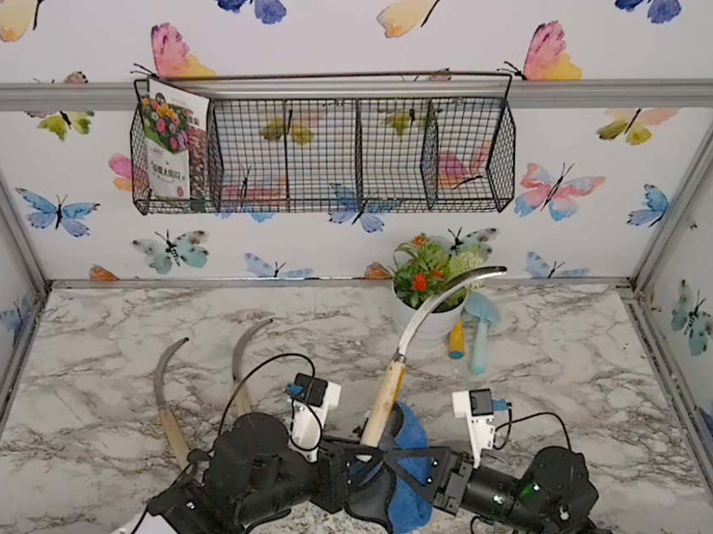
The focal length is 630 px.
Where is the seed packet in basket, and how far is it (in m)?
(174, 120), 0.892 m
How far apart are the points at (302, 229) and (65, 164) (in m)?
0.42
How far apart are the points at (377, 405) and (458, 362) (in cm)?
39.0
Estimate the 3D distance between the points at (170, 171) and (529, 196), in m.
0.63
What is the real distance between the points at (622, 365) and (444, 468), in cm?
56.0
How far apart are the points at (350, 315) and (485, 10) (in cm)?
54.0
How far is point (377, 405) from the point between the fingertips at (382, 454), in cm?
6.0
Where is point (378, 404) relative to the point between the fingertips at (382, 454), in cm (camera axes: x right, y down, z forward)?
-0.4, -6.1, 0.0
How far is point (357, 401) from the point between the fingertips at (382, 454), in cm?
7.1
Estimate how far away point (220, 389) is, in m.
1.07
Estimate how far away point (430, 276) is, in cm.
102.3
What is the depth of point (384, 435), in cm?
75.6
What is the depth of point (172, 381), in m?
1.09
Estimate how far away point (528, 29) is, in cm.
90.5
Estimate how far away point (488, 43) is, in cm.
92.3
